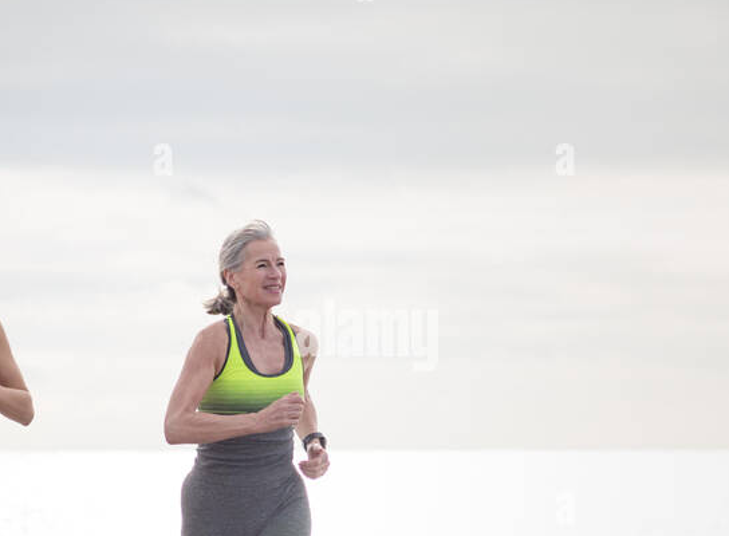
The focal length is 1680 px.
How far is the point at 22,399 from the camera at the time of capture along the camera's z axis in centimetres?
637

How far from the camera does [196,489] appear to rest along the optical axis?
6.55 meters

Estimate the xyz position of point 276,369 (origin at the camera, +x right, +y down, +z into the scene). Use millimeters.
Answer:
(-345, 398, 6579)

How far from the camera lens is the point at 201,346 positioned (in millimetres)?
6504

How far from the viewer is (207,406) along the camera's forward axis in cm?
652

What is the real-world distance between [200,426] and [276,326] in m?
0.59

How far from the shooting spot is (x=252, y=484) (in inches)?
256

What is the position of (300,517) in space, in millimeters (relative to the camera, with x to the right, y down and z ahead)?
(-251, 983, 6545)

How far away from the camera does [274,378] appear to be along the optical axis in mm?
6537

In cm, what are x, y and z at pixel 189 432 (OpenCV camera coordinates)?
(-67, 63, 638)

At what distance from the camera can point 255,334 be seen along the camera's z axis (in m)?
6.64

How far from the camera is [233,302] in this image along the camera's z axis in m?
6.70

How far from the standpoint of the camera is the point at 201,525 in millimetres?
6516
